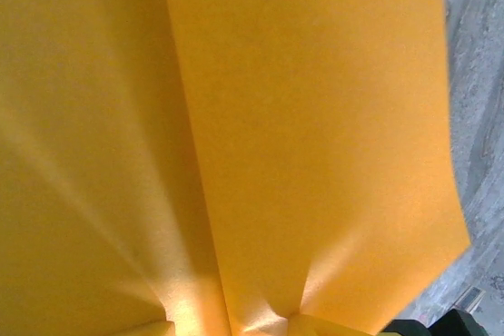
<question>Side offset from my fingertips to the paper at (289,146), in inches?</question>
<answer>Should be 0.6 in to the right.</answer>
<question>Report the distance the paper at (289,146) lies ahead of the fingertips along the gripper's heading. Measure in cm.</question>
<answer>Approximately 1.4 cm.</answer>
